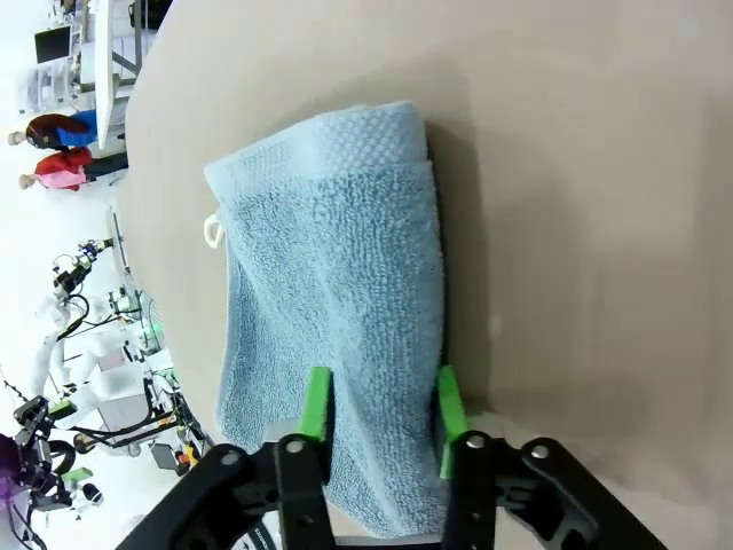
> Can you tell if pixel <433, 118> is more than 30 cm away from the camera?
no
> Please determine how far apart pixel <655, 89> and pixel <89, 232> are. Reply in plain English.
537.0 cm or so.
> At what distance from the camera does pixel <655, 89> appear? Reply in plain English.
Pixel <655, 89> sits about 7.5 cm away.
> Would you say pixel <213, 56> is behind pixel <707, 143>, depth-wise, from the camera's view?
yes
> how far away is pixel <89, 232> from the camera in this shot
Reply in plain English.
I'd say 418.4 cm.
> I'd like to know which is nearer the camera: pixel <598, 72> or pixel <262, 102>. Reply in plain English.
Looks like pixel <598, 72>.
